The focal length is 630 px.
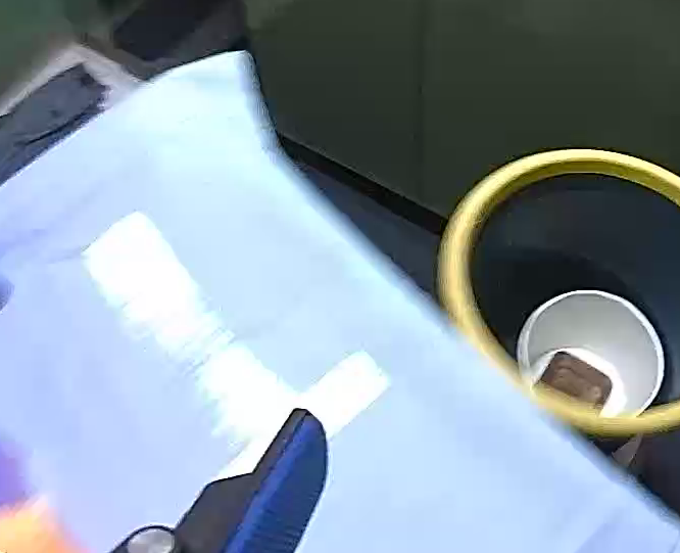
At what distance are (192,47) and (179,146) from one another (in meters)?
1.370

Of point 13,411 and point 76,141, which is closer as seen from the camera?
point 13,411

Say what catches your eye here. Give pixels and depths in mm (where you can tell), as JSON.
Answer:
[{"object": "brown plastic tray", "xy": [574, 376], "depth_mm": 544}, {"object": "blue tablecloth", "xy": [328, 515]}, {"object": "white paper cup", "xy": [630, 323], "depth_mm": 546}]

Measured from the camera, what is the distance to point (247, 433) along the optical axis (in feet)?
1.105

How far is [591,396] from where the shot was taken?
0.533 meters

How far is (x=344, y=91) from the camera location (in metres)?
1.082

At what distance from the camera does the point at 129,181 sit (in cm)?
43.1

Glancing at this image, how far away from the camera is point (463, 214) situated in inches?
17.63

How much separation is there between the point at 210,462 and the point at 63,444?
98 millimetres

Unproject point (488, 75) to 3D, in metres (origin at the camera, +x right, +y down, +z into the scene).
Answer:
(0.197, -0.280, 0.822)

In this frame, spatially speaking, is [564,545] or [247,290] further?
[247,290]

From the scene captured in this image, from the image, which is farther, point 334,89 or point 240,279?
point 334,89

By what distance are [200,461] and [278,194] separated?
0.179m

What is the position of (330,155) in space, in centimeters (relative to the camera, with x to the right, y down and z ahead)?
(-2.5, -24.9, 130.2)

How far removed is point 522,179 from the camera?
467mm

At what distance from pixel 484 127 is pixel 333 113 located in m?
0.347

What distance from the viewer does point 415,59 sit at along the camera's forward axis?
89.8cm

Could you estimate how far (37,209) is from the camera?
42.2 cm
